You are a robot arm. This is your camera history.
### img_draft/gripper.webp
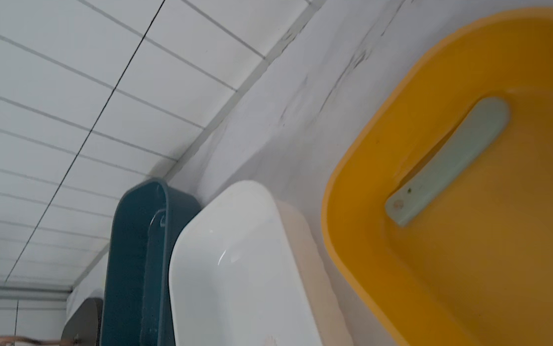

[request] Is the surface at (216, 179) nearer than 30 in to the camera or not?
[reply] yep
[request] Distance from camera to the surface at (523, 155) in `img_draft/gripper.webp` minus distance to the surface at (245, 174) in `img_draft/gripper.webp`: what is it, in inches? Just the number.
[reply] -6.7
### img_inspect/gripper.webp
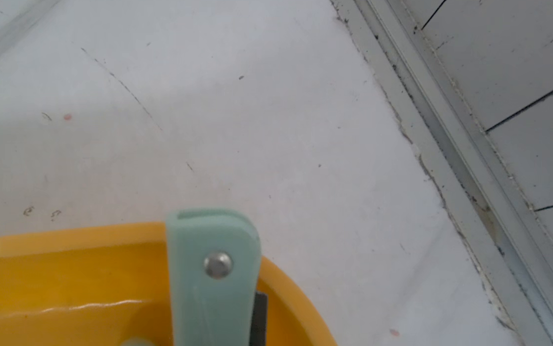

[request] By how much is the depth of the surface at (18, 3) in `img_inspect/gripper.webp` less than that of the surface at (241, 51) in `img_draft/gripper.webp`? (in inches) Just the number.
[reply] 10.3
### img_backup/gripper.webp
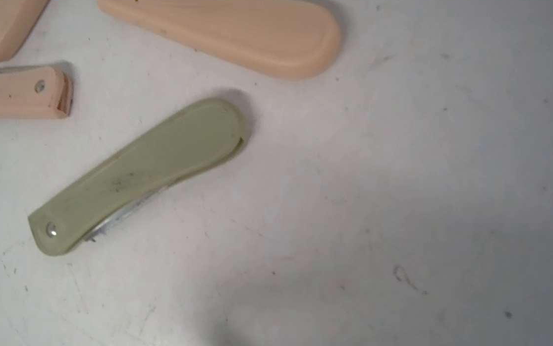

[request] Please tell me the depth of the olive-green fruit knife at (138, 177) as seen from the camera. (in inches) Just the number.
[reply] 4.9
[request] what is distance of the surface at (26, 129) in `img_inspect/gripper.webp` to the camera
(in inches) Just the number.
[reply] 5.9
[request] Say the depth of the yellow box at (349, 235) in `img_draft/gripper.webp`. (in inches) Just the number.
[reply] 9.4
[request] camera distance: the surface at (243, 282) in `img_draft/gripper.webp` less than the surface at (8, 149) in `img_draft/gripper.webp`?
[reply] yep
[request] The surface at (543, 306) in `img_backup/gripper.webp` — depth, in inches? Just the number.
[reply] 3.8
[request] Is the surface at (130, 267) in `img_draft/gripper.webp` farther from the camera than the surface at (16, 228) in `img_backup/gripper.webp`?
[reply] yep
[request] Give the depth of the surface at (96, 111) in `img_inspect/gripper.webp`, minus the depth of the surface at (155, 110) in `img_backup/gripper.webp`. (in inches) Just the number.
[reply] 1.3
